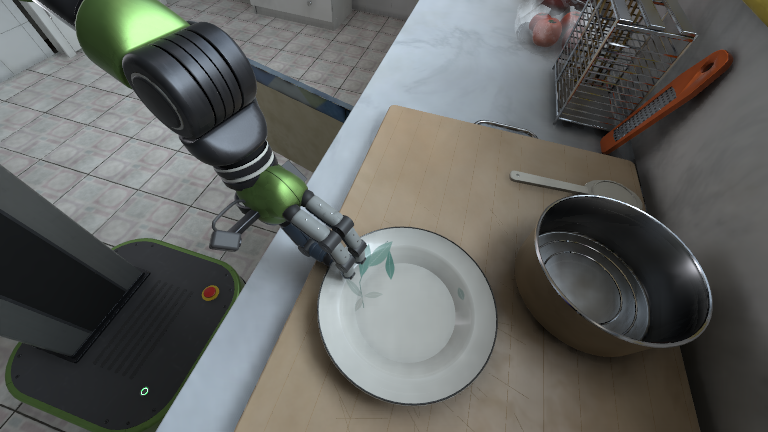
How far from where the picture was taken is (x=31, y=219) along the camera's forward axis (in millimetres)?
634

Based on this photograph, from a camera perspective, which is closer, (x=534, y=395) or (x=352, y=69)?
(x=534, y=395)

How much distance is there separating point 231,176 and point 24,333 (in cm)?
78.4

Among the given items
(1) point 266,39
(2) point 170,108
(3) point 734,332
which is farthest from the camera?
(1) point 266,39

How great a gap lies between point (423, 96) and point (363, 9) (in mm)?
2467

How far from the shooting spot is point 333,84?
2016mm

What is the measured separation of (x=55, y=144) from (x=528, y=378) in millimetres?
2239

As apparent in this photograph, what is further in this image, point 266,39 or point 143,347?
point 266,39

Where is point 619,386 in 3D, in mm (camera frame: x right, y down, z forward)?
(259, 188, 347)

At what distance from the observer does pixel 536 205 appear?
1.606ft

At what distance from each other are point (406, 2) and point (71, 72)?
231.3cm

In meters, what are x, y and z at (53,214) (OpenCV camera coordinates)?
(-0.702, -0.003, 0.669)

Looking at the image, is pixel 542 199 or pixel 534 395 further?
pixel 542 199

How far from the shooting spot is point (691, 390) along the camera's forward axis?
1.211 ft

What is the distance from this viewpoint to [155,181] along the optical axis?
58.15 inches

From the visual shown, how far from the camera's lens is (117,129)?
1.66 m

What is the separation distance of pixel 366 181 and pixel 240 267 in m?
0.97

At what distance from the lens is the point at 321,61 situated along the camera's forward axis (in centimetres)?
216.4

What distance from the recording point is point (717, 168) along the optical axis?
1.378ft

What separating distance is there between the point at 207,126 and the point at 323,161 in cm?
28.9

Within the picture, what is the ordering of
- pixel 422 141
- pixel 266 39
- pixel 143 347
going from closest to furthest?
pixel 422 141, pixel 143 347, pixel 266 39

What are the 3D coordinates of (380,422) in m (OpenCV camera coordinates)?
(-0.003, 0.206, 0.314)

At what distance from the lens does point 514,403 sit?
33.1cm
